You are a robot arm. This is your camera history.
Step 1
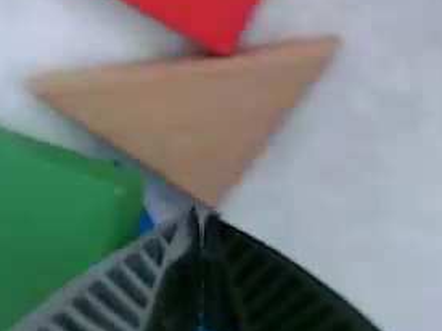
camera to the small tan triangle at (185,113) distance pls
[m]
0.115 meters
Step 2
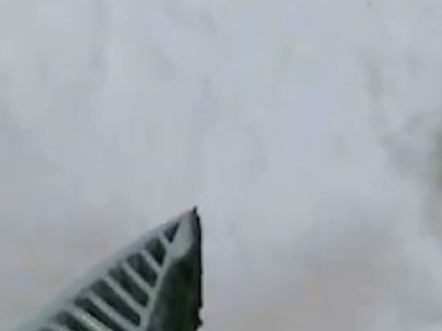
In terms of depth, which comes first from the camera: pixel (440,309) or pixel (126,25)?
pixel (440,309)
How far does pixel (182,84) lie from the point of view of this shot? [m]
0.186 meters
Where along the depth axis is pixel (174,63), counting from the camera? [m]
0.188 meters
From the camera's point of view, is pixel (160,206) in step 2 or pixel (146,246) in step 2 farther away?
pixel (160,206) in step 2
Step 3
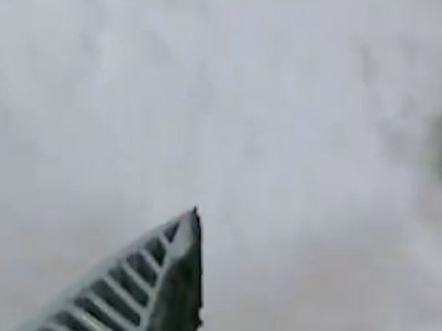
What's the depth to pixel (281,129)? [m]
0.173 meters
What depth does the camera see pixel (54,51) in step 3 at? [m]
0.197 meters
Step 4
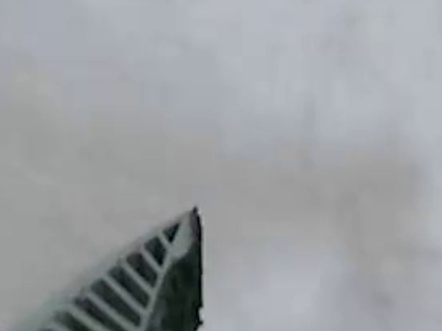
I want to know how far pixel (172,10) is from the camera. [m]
0.144 meters
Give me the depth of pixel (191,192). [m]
0.147 meters
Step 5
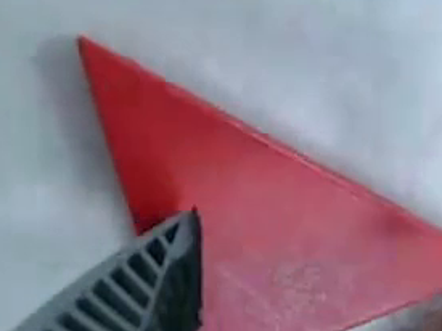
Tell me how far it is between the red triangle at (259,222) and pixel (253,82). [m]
0.027 meters
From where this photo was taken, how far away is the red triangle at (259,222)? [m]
0.137 meters
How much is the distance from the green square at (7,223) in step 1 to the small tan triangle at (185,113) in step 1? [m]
0.035 meters
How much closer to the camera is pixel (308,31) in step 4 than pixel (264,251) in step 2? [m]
0.028 meters
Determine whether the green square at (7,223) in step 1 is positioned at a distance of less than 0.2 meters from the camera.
yes
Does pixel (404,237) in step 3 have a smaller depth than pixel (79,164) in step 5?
no
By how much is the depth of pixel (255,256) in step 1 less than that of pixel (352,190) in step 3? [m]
0.050 meters
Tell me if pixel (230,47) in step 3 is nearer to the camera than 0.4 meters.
yes
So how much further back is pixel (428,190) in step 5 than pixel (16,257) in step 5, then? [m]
0.021 meters
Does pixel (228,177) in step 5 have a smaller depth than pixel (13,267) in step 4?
yes
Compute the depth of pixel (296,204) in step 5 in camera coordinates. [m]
0.138 meters
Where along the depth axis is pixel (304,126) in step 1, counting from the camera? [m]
0.125 meters
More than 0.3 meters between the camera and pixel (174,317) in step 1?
no
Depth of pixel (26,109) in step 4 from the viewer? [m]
0.151 meters
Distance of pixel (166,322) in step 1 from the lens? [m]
0.106 meters
